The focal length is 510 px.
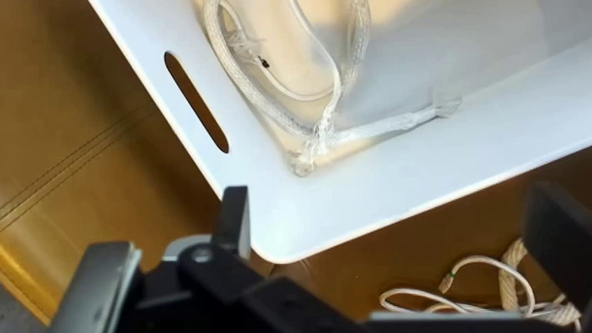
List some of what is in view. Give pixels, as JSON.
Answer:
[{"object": "coiled whitish rope", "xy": [389, 127]}]

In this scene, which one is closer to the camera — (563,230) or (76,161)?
(563,230)

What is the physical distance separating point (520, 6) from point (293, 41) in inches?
8.26

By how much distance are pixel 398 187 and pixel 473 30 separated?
169mm

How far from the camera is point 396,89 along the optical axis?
499mm

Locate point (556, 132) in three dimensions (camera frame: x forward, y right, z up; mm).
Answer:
(371, 191, 25)

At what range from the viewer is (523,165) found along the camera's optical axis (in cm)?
35.8

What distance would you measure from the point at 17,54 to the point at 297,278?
0.355 m

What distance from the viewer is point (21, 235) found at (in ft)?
1.075

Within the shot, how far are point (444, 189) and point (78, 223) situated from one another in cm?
26.8

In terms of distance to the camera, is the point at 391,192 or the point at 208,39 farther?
the point at 208,39

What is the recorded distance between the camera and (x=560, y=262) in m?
0.140

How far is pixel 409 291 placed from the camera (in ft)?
2.000

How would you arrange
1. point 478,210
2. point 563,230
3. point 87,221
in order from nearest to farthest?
point 563,230 < point 87,221 < point 478,210

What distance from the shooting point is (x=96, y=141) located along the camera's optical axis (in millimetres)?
402

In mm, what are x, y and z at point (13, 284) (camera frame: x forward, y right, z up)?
(326, -179, -75)

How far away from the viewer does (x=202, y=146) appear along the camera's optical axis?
399 millimetres

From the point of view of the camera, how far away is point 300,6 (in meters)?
0.479
